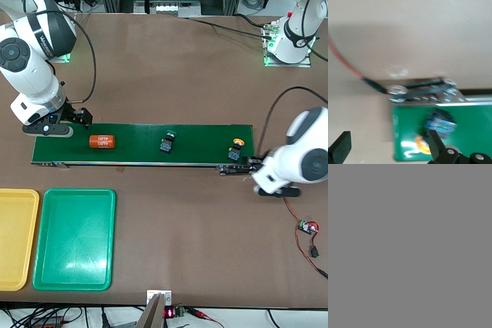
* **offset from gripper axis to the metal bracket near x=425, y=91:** 5.6cm to the right and 4.1cm up
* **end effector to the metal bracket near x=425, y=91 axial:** 7.0cm
